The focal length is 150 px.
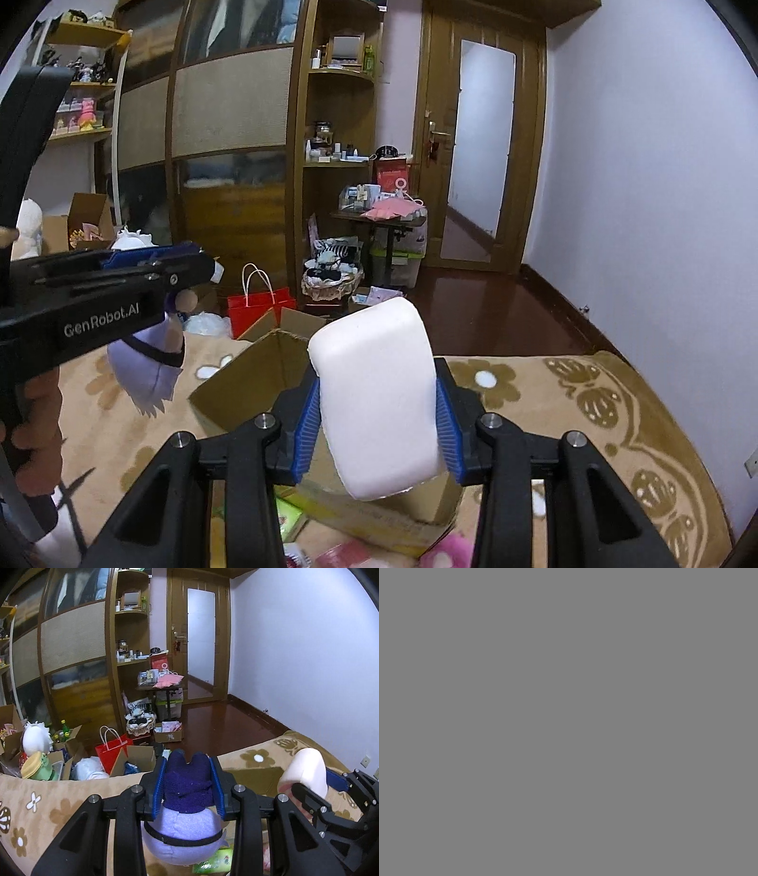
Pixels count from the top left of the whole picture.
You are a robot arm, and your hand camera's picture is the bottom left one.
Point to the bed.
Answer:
[58,796]

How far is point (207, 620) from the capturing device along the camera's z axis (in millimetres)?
1602

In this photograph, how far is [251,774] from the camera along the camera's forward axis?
0.914 ft

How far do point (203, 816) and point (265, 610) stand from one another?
189.0 cm

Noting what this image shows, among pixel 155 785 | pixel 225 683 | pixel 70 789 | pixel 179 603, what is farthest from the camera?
pixel 225 683

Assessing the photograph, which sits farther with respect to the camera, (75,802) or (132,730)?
(132,730)

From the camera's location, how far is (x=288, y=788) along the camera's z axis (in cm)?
11.9

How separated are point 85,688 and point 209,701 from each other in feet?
5.39

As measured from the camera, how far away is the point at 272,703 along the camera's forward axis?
1.47 m

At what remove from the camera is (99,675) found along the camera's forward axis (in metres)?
1.03

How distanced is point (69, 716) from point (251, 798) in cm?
150.4

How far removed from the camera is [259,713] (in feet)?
5.53

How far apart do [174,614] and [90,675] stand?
3.895ft

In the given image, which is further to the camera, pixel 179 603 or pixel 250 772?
pixel 179 603

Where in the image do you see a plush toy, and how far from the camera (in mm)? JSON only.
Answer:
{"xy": [184, 827], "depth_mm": 77}

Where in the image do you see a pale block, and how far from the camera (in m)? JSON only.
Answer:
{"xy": [307, 770], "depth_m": 0.105}

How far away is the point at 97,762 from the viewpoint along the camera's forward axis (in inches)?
30.00

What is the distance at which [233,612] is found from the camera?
161.7 cm

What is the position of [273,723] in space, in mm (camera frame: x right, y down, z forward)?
(959, 15, 1478)

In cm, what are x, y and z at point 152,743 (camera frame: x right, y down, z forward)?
(-28.1, 15.9, 108.9)
